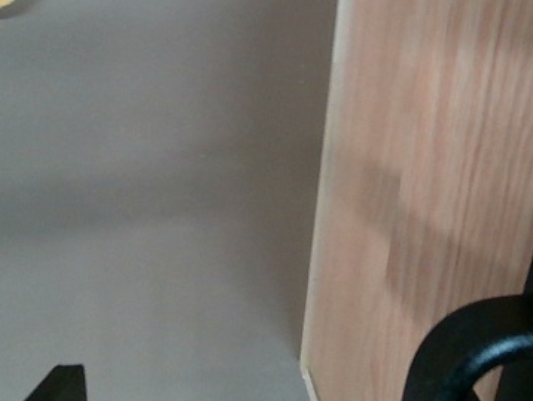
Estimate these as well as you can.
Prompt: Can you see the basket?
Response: No.

Prompt: Point to the black handle.
Response: column 442, row 364

